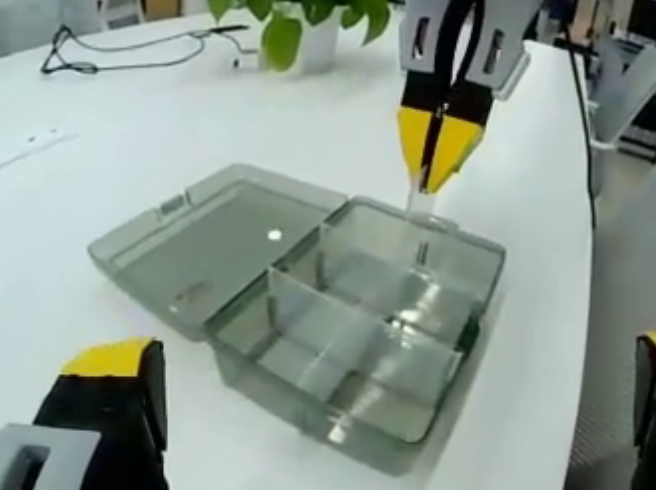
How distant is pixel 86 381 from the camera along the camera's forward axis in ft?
0.266

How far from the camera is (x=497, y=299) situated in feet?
0.945

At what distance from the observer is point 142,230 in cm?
27.8

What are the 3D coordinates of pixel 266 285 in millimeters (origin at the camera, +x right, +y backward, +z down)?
(-36, -239, 24)

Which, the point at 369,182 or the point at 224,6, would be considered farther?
the point at 224,6

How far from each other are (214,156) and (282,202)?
143mm

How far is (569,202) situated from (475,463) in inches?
12.98

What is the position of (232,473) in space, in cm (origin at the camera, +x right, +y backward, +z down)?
(-5.0, -18.1, 11.3)

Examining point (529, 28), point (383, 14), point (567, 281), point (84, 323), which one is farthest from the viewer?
point (383, 14)

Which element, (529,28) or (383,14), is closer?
(529,28)

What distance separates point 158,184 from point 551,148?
19.99 inches

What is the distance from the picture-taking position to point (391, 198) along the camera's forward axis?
391 millimetres

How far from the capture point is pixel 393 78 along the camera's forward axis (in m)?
0.722

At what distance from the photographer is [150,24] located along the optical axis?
1.014 m

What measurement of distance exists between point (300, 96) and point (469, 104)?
431 millimetres

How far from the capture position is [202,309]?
226 millimetres

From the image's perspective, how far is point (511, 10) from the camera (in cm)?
18.2
